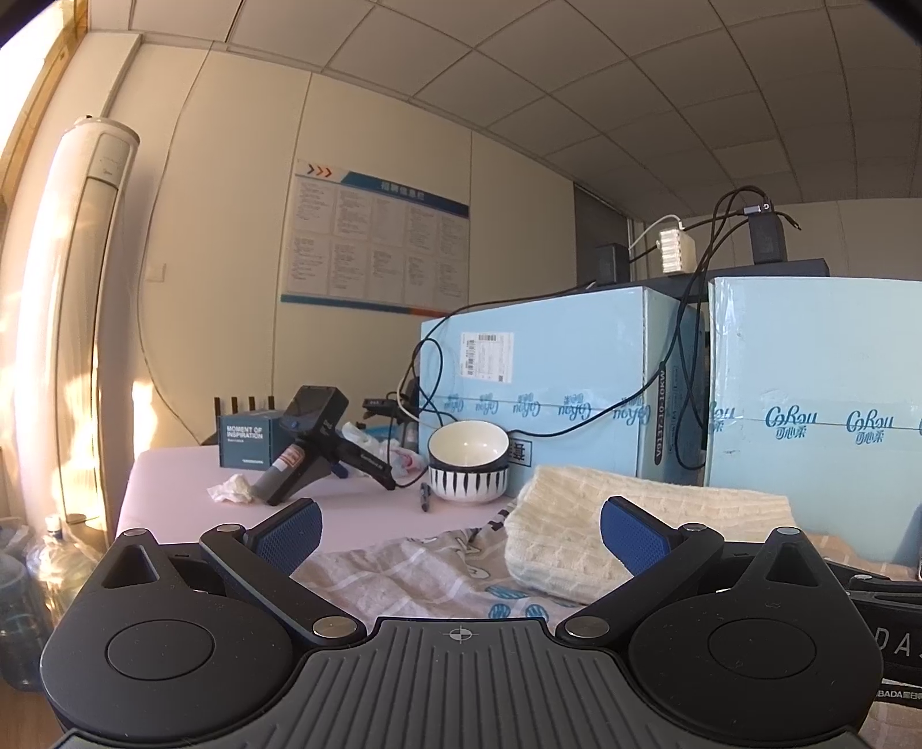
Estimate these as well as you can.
Prompt: Is the width of the striped bowl located at <467, 460> greater than 0.06 m? Reply YES or NO.
Response: YES

Prompt: Seen from the camera, does the striped bowl located at <467, 460> appear closer or farther than the printed cloth located at <415, 571>?
Response: farther

